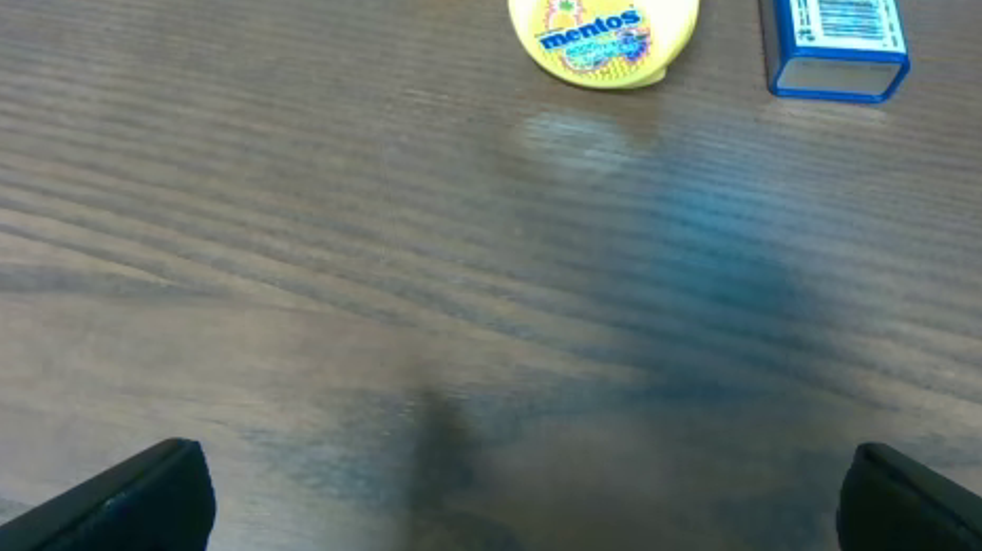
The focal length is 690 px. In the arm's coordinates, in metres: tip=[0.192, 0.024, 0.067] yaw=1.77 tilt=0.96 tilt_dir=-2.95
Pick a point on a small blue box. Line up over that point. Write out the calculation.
Small blue box: pixel (837, 47)
Where the gripper would land: (511, 536)
Error right in the picture ≈ 0.098 m
Error up in the picture ≈ 0.137 m
Picture right, in the arm's axes = (cos(yaw), sin(yaw)) = (cos(1.77), sin(1.77)) = (-0.198, 0.980)
Picture up, in the arm's axes = (-sin(yaw), cos(yaw)) = (-0.980, -0.198)
Move = error right * picture right + error up * picture up = 0.098 * (-0.198, 0.980) + 0.137 * (-0.980, -0.198) = (-0.154, 0.069) m
Goal = tip + move = (0.192, 0.024) + (-0.154, 0.069) = (0.038, 0.093) m
Distance to move = sqrt((-0.154)^2 + 0.069^2) = 0.169 m
Already lined up (within 0.02 m)? 0.169 >= 0.02, so no
